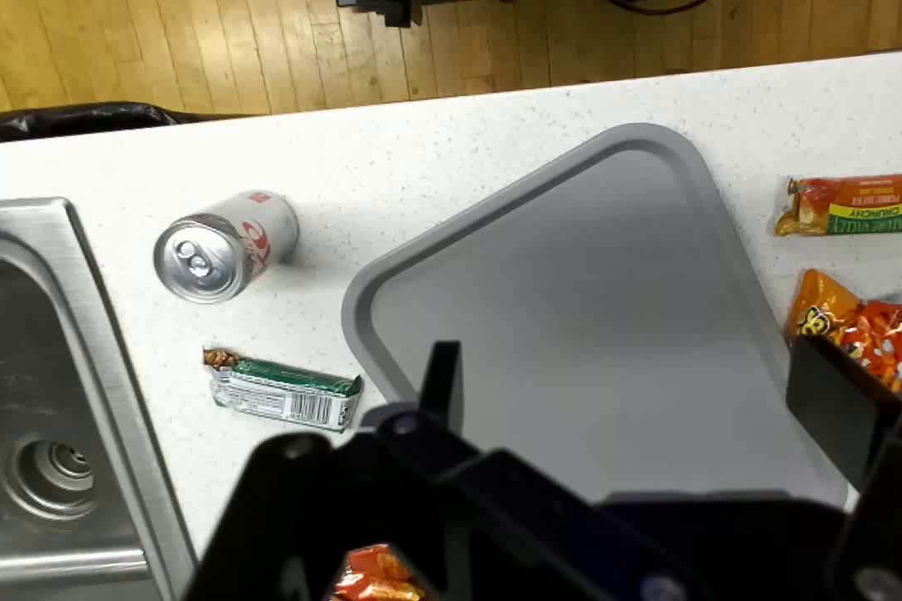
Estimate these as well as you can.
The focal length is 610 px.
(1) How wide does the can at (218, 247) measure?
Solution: 6 centimetres
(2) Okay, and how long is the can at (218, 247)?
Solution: 11 centimetres
